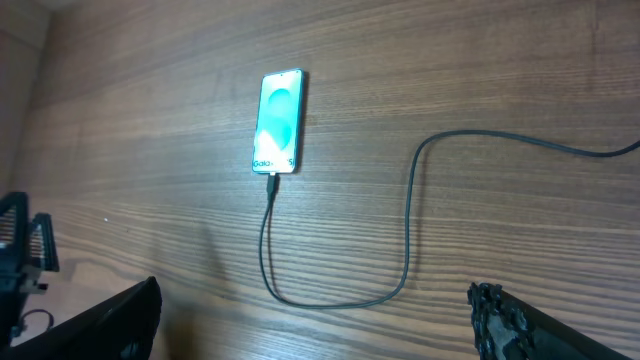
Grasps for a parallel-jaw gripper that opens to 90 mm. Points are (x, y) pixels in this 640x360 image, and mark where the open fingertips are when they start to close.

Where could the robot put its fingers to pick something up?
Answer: [[571, 167], [580, 140]]

